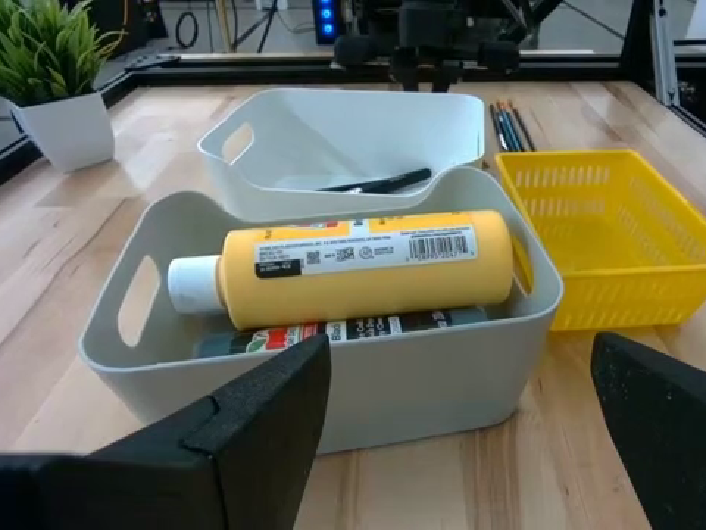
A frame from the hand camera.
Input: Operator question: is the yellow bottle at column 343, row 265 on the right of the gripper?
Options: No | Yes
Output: No
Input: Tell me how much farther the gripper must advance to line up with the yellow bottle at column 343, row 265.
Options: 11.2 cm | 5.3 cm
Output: 11.2 cm
